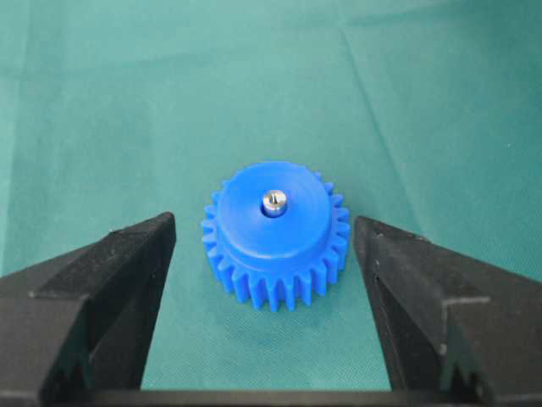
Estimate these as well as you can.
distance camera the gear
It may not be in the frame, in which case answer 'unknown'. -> 27.3 centimetres
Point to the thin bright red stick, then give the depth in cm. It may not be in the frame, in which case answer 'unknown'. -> unknown
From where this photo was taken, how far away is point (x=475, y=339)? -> 8.6 centimetres
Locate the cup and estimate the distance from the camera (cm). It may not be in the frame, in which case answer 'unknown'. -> unknown
